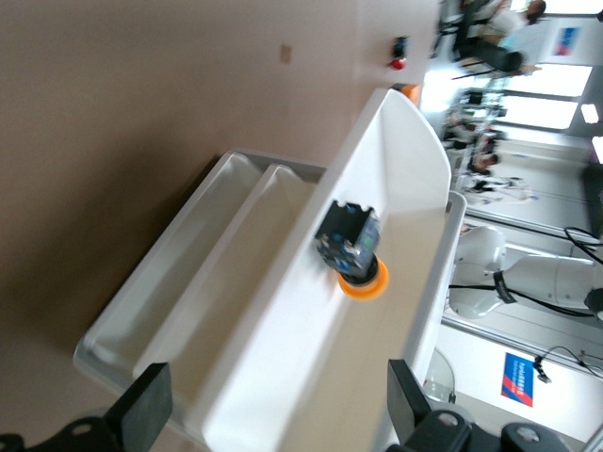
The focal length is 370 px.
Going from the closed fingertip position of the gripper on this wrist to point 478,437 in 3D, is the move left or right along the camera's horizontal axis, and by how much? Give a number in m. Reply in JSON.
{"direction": "right", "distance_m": 0.059}

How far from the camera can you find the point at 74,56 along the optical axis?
0.271m

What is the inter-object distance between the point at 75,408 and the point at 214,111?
0.338m

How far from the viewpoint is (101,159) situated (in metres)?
0.311

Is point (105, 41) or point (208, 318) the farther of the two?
point (208, 318)

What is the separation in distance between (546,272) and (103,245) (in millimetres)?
836

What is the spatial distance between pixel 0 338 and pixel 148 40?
0.892 ft

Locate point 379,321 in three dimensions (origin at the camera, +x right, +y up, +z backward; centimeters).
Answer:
(6.7, -8.2, -32.7)

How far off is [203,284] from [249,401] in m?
0.165

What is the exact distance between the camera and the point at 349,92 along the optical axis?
75.2 cm

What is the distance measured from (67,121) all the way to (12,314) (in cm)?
15.5

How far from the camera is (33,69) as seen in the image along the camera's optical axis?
25.0 cm

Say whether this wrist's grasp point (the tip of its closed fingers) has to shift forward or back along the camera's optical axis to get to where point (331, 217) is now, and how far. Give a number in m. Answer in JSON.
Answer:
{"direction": "forward", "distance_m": 0.068}

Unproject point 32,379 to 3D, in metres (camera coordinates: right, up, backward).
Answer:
(-0.230, -0.126, -0.306)

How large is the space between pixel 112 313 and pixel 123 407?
0.259 meters

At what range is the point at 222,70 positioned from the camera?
0.414 meters

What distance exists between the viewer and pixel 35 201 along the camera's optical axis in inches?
10.71

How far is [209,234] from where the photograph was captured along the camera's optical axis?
1.347 feet

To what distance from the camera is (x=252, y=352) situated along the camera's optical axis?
0.631ft

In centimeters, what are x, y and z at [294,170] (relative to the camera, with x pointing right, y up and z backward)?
(-1.1, 6.7, -41.2)

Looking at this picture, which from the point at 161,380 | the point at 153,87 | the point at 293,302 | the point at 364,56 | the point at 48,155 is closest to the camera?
the point at 161,380

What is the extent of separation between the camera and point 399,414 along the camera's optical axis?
5.07 inches

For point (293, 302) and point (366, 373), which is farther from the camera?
point (366, 373)

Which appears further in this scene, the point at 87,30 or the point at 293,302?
the point at 87,30

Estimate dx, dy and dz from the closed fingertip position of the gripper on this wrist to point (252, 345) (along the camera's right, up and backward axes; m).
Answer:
(-0.016, 0.002, -0.026)

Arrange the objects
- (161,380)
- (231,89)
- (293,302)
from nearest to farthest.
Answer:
(161,380) < (293,302) < (231,89)

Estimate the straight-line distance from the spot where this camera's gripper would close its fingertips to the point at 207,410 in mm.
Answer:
43
